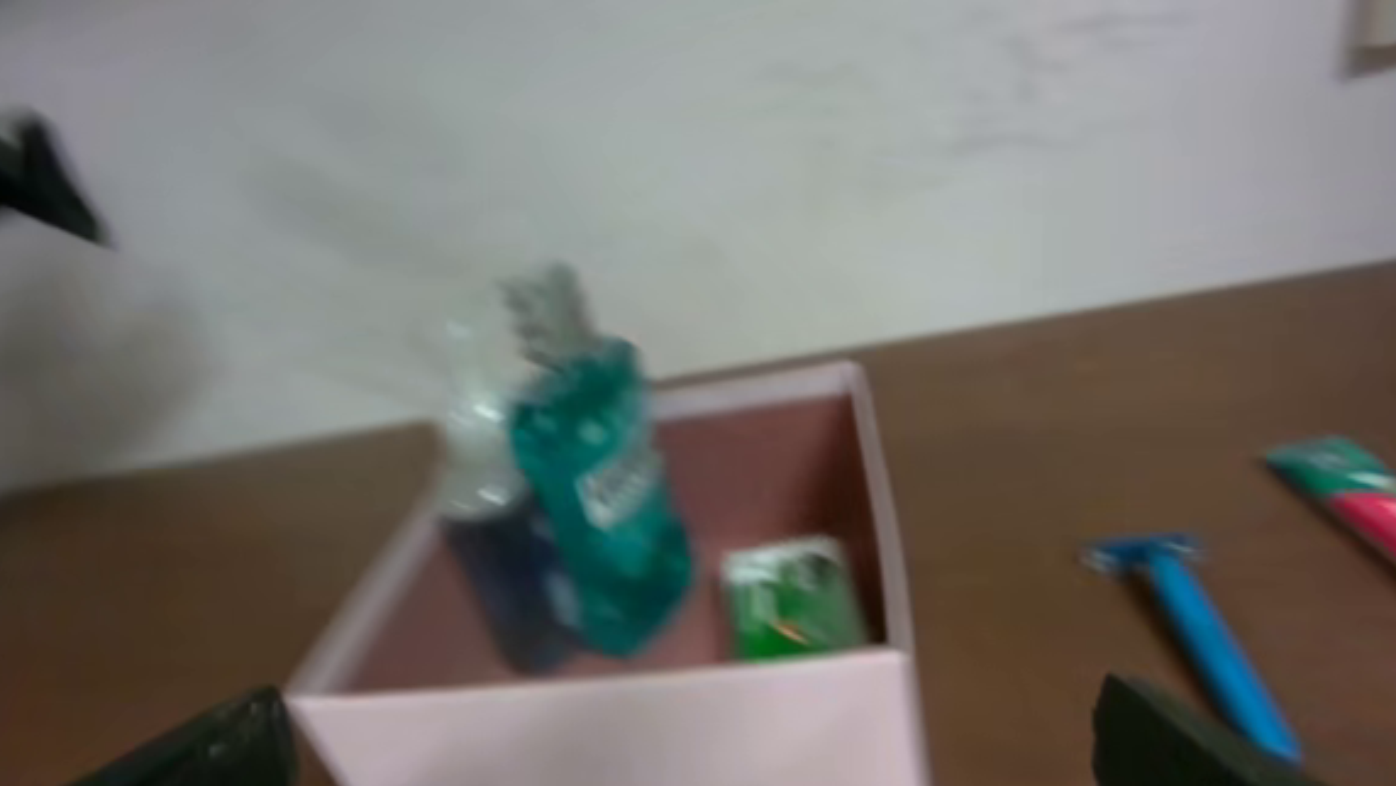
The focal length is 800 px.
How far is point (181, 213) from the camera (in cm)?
63.1
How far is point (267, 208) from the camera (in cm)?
62.0
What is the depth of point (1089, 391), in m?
0.480
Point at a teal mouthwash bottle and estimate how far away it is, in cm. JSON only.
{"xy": [579, 425], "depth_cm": 31.4}
